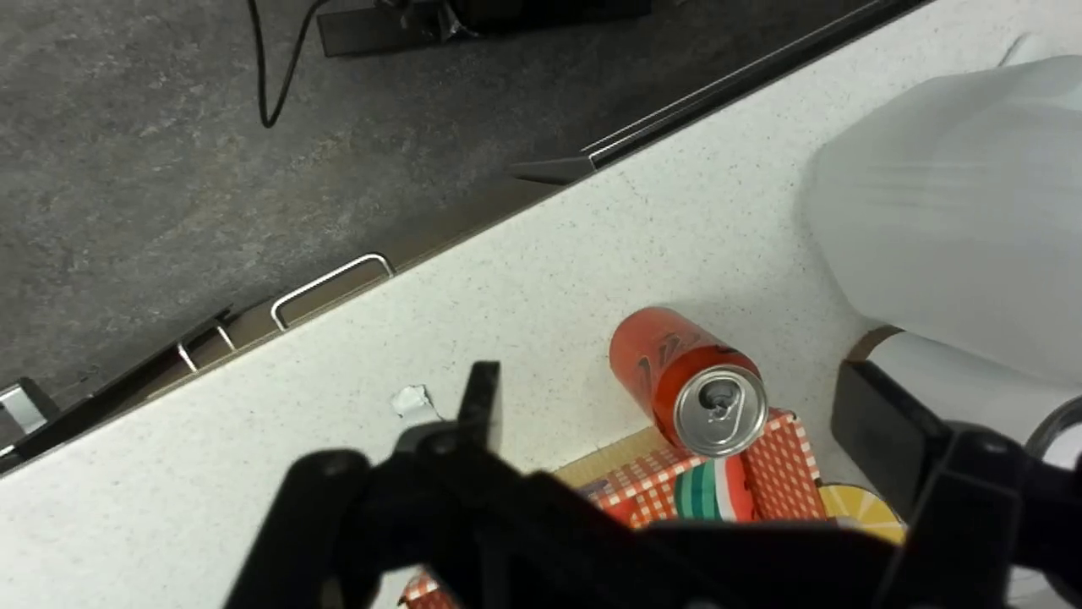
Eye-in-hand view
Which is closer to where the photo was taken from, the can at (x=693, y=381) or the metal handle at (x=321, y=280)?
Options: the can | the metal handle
the can
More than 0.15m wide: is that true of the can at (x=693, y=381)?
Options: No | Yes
No
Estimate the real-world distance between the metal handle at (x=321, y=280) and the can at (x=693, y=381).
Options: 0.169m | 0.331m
0.331m
